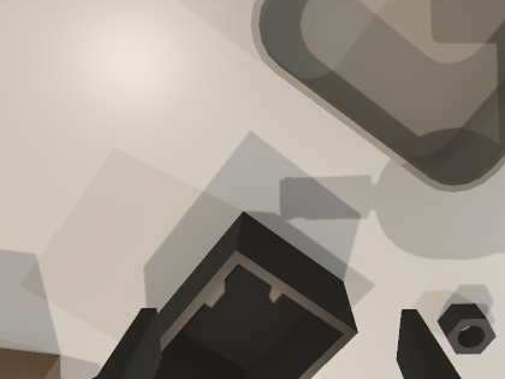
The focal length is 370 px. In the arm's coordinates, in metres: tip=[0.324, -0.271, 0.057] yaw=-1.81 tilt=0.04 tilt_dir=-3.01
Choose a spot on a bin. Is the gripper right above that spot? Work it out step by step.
Bin: at (254, 312)
Where the gripper would land: (276, 196)
Offset right in the image: about -0.017 m
Offset up in the image: about -0.094 m
Image right, in the arm's axes = (cos(yaw), sin(yaw)) = (cos(-1.81), sin(-1.81)) = (-0.237, -0.972)
Image up, in the arm's axes = (-sin(yaw), cos(yaw)) = (0.972, -0.237)
Move = offset right * image right + offset up * image up = -0.017 * (-0.237, -0.972) + (-0.094) * (0.972, -0.237) = (-0.087, 0.039) m
New position = tip + move = (0.324, -0.271) + (-0.087, 0.039) = (0.237, -0.232) m
Distance to move = sqrt((-0.087)^2 + 0.039^2) = 0.095 m
Lined up (within 0.02 m)? 0.095 >= 0.02, so no
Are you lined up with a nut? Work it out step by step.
Nut: at (470, 335)
Where the gripper would land: (276, 196)
Offset right in the image: about 0.150 m
Offset up in the image: about -0.113 m
Image right, in the arm's axes = (cos(yaw), sin(yaw)) = (cos(-1.81), sin(-1.81)) = (-0.237, -0.972)
Image up, in the arm's axes = (-sin(yaw), cos(yaw)) = (0.972, -0.237)
Move = offset right * image right + offset up * image up = 0.150 * (-0.237, -0.972) + (-0.113) * (0.972, -0.237) = (-0.145, -0.119) m
New position = tip + move = (0.324, -0.271) + (-0.145, -0.119) = (0.179, -0.390) m
Distance to move = sqrt((-0.145)^2 + (-0.119)^2) = 0.188 m
Lined up (within 0.02 m)? 0.188 >= 0.02, so no
